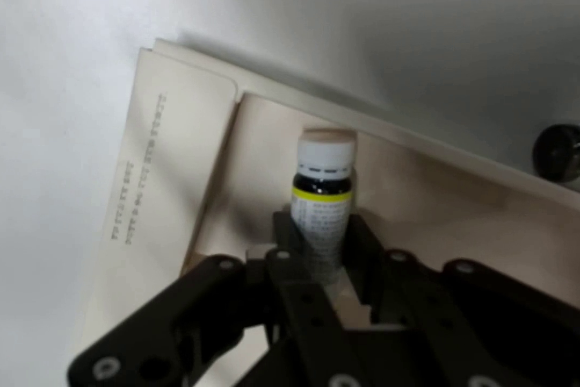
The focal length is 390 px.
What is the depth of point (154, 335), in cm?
9.0
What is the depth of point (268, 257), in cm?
12.9
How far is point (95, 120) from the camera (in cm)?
17.0
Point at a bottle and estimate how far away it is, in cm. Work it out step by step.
Pixel: (321, 212)
Edges: (290, 202), (350, 208)
Apparent size = sqrt((350 - 290)^2 + (208 - 202)^2) = 60 px
Actual size: about 2.3 cm
Depth = focal length * actual size / apparent size = 390 * 2.3 / 60 = 14.9 cm
